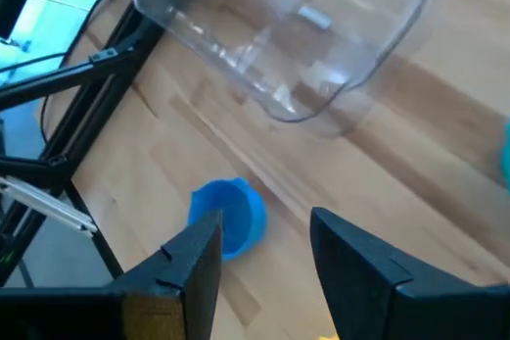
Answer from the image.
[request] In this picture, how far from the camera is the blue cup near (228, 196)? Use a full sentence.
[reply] The blue cup near (228, 196) has a depth from the camera of 33.3 cm.
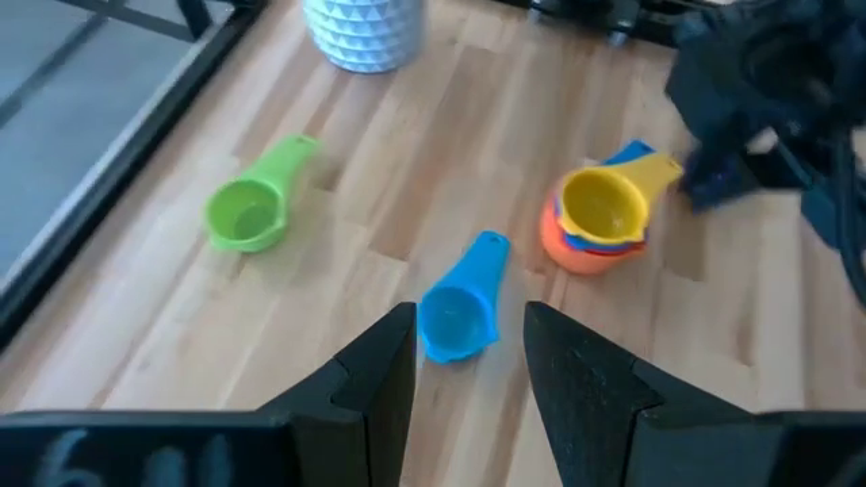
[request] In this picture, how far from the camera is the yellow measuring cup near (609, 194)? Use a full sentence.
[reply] The yellow measuring cup near (609, 194) has a depth from the camera of 38.8 cm.
